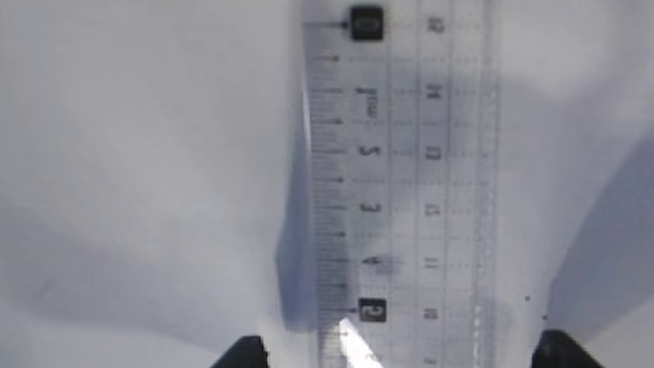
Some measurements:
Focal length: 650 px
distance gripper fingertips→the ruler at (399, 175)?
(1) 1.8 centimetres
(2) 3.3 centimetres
2
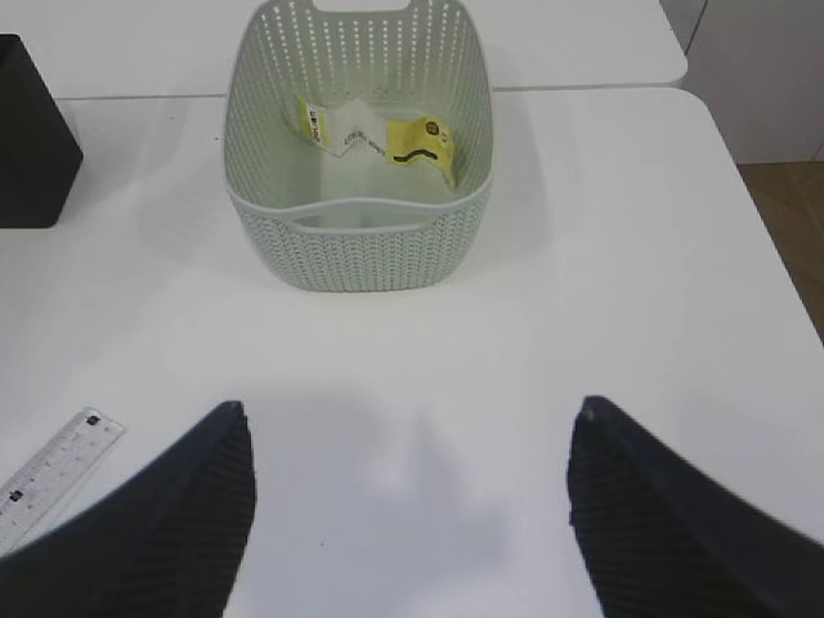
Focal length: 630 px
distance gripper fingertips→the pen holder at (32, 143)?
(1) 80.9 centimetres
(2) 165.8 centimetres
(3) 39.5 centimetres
3
